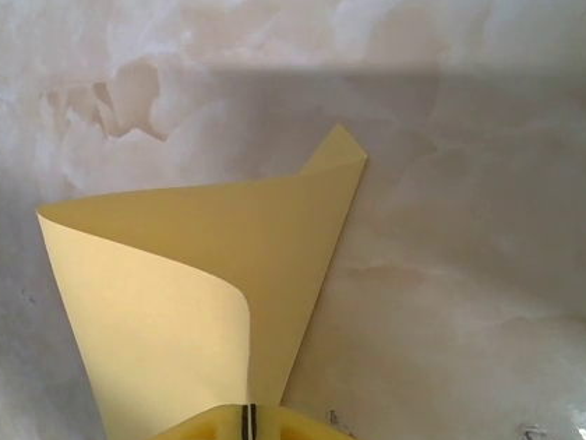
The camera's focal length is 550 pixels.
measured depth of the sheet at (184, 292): 11.4 cm
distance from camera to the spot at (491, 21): 11.6 cm
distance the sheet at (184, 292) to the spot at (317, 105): 6.2 cm
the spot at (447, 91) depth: 12.4 cm
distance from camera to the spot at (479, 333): 12.6 cm
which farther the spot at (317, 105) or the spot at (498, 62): The spot at (317, 105)
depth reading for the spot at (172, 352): 12.2 cm
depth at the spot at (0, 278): 28.2 cm
